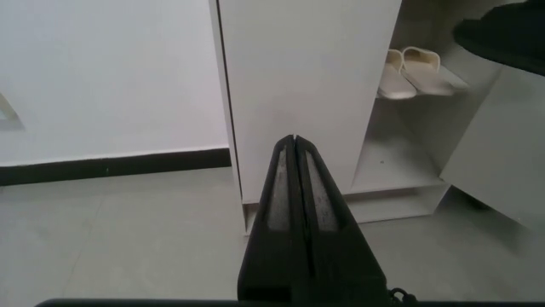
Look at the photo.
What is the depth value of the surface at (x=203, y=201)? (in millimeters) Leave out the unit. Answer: 789
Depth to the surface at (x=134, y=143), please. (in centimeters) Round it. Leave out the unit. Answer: 80
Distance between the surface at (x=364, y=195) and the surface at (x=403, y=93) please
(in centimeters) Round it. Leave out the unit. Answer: 34
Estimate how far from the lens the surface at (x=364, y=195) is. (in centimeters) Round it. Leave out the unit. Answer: 78
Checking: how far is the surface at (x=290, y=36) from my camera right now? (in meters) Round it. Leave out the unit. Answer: 0.38
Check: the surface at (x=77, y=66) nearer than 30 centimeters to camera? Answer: No.
